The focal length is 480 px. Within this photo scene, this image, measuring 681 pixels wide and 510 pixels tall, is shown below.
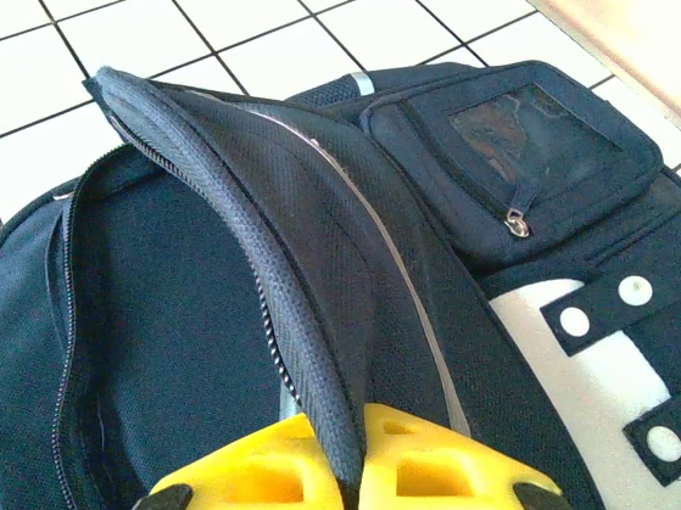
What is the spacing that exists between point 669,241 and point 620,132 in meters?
0.081

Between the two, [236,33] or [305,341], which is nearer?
[305,341]

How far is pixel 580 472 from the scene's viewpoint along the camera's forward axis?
224mm

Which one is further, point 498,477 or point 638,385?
point 638,385

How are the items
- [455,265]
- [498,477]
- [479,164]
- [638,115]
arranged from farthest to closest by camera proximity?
1. [638,115]
2. [479,164]
3. [455,265]
4. [498,477]

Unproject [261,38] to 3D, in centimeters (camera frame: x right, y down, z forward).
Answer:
(-6.9, -19.0, 41.9)

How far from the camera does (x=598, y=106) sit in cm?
32.6

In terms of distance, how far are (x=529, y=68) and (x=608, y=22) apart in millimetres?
188

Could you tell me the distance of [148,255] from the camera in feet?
0.683

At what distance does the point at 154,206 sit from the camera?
21.1cm

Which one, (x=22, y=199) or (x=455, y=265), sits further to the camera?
(x=22, y=199)

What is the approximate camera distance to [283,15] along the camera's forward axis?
43.6cm

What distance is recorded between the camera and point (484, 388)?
21.3 centimetres

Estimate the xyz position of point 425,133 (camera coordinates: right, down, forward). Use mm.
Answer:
(52, -75, 296)

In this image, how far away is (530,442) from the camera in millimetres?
213

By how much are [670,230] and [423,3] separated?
1.008 feet

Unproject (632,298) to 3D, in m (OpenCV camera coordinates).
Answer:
(0.168, 0.025, 0.276)

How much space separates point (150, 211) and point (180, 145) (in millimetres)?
138

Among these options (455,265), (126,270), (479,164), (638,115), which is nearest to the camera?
(126,270)

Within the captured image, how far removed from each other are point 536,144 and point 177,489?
0.306 meters

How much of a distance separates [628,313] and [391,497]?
265 millimetres

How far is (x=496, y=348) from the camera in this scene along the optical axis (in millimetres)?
230

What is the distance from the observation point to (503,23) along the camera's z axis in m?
0.455
